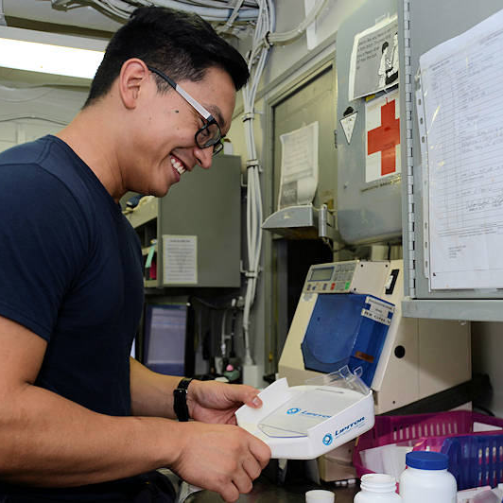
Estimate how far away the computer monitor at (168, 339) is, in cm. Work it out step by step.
Endpoints: (166, 303), (163, 373)
Actual size ≈ 37.5 cm
Size in the image = √((166 - 163)² + (373 - 303)²) = 70 px
Focal length ≈ 570 px
Depth = focal length × actual size / size in the image = 570 × 37.5 / 70 = 305.4 cm
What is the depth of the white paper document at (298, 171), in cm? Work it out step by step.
Endpoints: (300, 127), (297, 206)
Actual size ≈ 31.8 cm
Size in the image = √((300 - 297)² + (206 - 127)²) = 79 px
Depth = focal length × actual size / size in the image = 570 × 31.8 / 79 = 229.4 cm
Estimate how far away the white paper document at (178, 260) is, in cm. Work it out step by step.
Endpoints: (179, 235), (179, 285)
Actual size ≈ 24.1 cm
Size in the image = 285 - 235 = 50 px
Depth = focal length × actual size / size in the image = 570 × 24.1 / 50 = 274.7 cm
